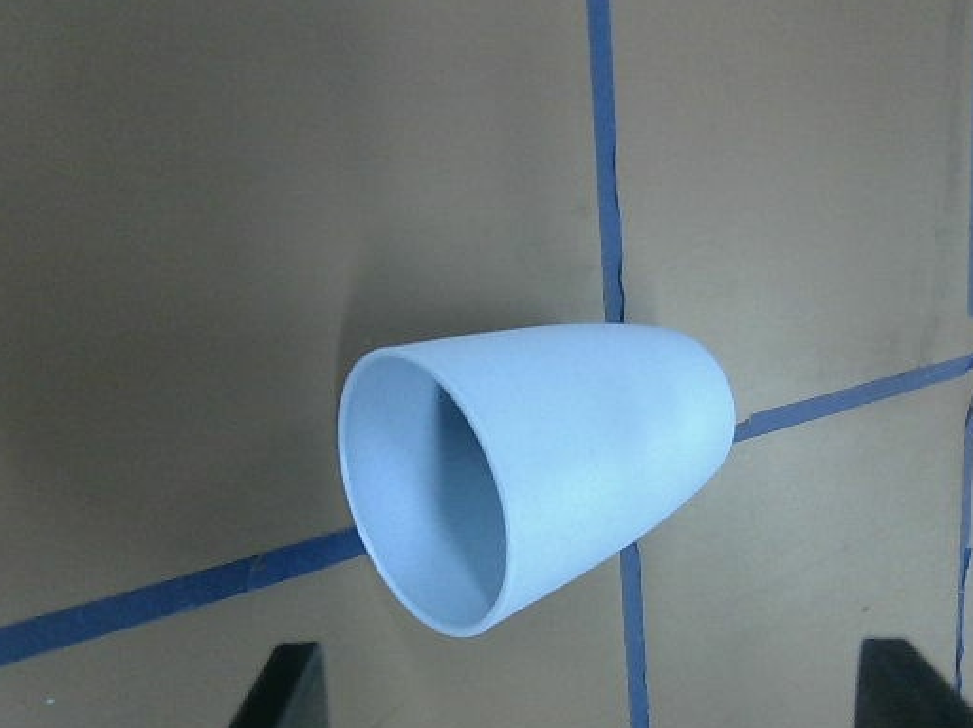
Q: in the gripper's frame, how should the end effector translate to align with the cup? 0.7 inches to the left, then 1.0 inches up
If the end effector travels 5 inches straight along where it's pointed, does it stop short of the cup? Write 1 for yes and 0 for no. 0
